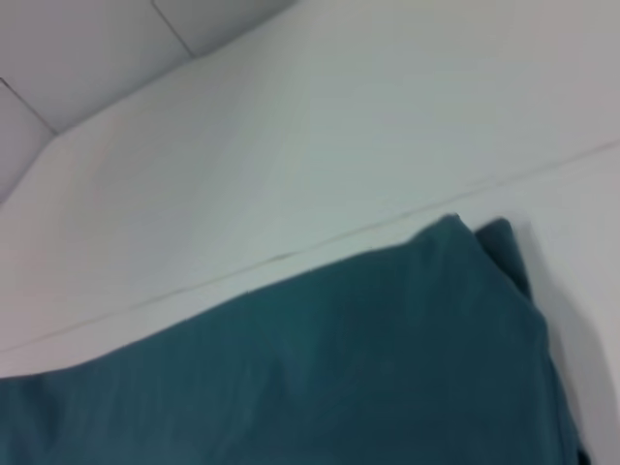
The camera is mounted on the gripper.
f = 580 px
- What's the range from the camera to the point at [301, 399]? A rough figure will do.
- The point at [301, 399] sits about 13 inches away.
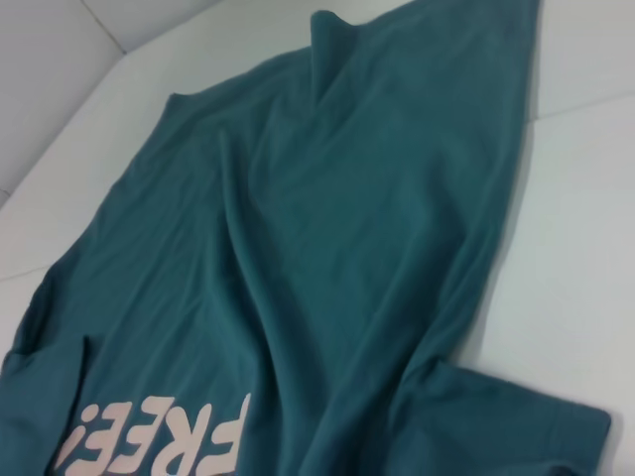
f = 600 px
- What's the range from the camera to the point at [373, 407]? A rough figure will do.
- The point at [373, 407] sits about 11 inches away.
